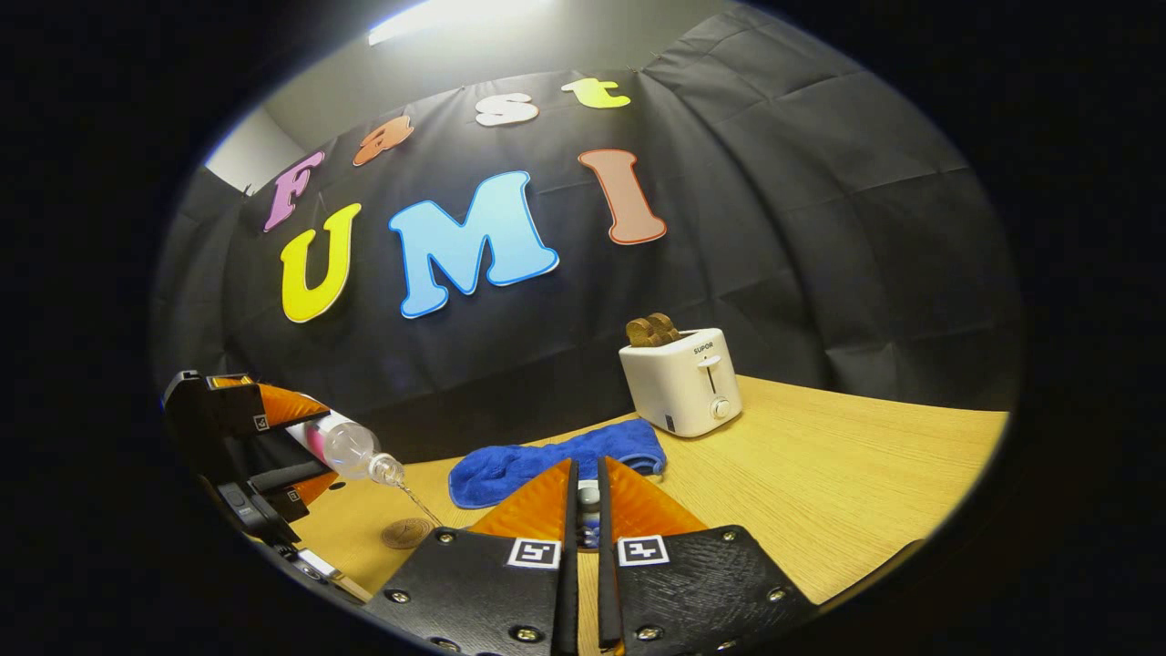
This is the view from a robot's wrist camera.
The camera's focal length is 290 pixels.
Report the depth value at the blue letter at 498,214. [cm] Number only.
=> 57.5
